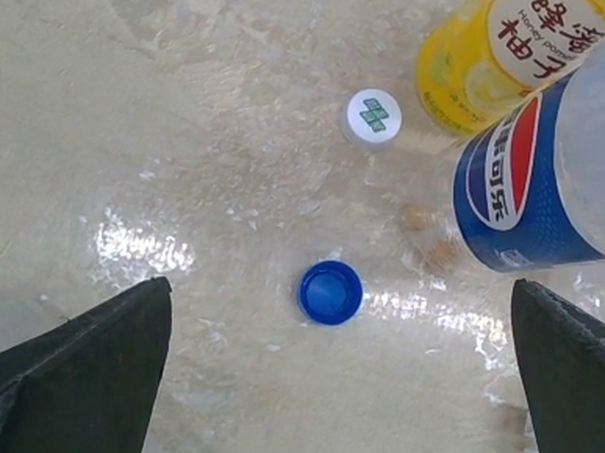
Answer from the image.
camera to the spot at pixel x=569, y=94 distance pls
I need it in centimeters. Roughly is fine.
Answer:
I'd estimate 17 cm.
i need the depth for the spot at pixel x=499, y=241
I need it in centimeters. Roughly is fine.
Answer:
About 22 cm from the camera.
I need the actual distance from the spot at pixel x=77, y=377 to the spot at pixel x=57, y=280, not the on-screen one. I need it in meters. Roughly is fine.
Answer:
Looks like 0.19 m.
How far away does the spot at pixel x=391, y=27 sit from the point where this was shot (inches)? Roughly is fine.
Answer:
13 in from the camera.
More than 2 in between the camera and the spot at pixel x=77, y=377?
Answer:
Yes.
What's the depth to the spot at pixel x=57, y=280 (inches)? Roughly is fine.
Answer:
Somewhere near 11 in.
